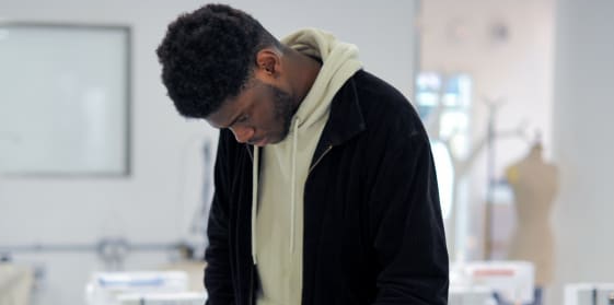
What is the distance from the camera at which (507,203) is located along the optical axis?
7.63 meters

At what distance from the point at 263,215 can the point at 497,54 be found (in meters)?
6.32

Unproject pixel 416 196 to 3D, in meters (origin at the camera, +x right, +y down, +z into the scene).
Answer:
(0.16, 0.06, 1.51)

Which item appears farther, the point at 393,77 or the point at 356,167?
the point at 393,77

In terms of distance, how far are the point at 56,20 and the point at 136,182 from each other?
1034 mm

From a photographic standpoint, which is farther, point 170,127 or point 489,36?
point 489,36

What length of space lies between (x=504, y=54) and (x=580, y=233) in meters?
1.98

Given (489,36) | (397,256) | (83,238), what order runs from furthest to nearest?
1. (489,36)
2. (83,238)
3. (397,256)

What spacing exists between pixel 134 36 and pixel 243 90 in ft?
15.4

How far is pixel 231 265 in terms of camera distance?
178 centimetres

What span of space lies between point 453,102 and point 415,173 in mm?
6251

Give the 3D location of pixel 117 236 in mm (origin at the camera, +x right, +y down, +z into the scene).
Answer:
(-1106, 492, 6073)

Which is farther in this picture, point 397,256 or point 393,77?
point 393,77

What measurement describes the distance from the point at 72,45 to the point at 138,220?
108 centimetres

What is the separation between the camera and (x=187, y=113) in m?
1.44

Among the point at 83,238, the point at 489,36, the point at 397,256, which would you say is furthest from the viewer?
the point at 489,36

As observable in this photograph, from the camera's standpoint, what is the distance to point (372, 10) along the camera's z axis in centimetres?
647

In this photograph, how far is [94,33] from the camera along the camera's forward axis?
19.8 feet

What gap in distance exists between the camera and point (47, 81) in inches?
235

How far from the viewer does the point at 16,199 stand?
5913 mm

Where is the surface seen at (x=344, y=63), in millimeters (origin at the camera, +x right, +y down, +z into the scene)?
(57, -135, 1609)

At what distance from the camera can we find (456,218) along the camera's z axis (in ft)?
25.2

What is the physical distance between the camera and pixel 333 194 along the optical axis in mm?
1573
